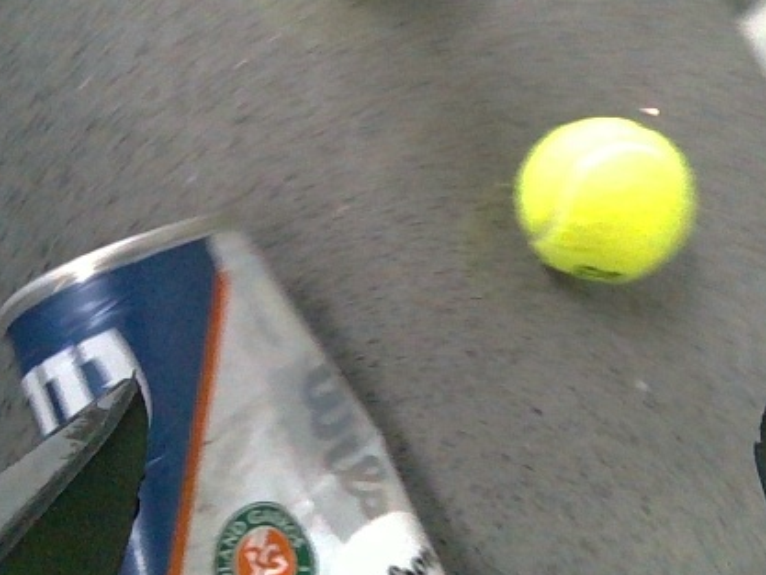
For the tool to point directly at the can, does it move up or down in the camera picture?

Down.

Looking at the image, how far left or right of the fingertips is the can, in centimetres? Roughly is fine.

Left by 3 centimetres.

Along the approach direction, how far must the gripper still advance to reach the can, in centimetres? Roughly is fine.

5 centimetres.

